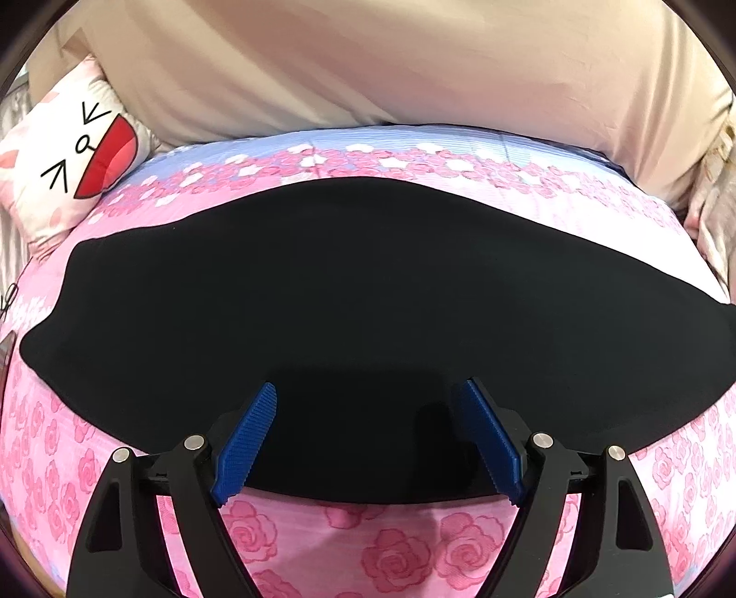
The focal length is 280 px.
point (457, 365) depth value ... 13.8cm.
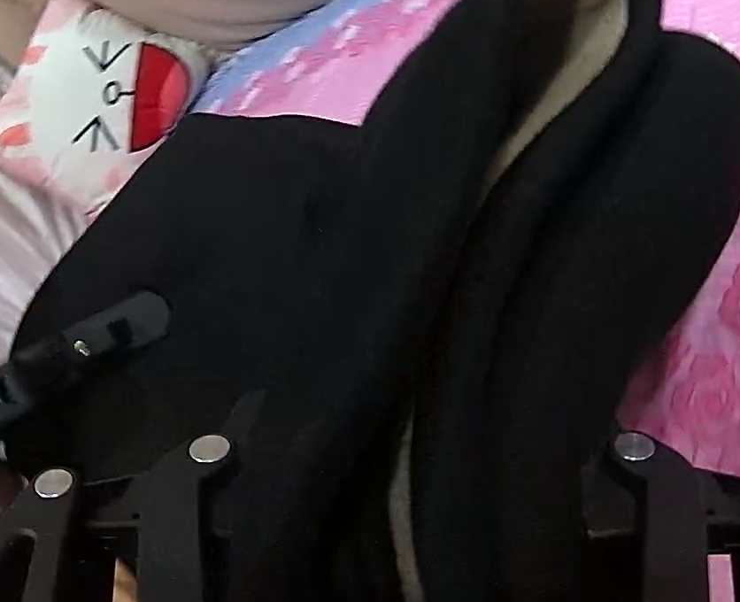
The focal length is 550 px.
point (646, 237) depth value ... 9.6cm.
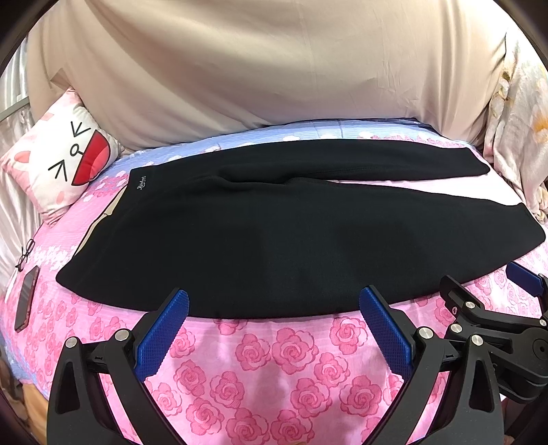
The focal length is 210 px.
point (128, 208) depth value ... 30.6cm.
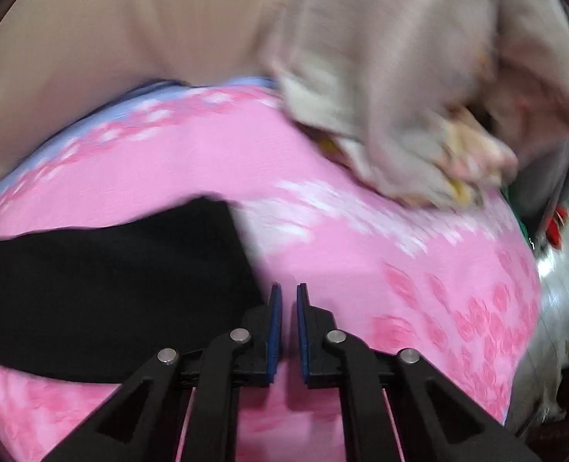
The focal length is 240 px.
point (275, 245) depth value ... 15.0cm.
